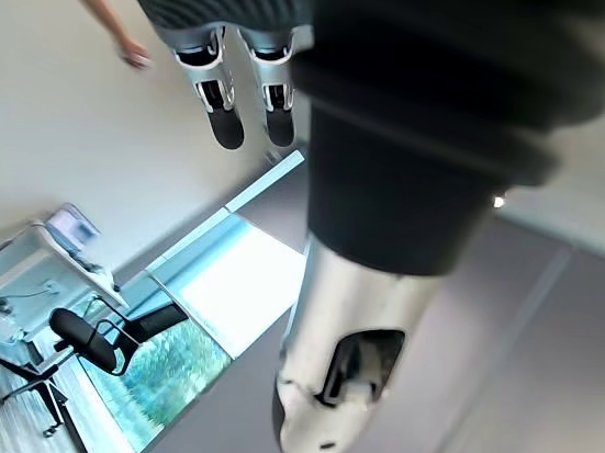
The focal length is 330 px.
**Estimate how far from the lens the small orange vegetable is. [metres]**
small orange vegetable not visible

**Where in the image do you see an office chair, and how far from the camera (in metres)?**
[87, 341], 1.56 m

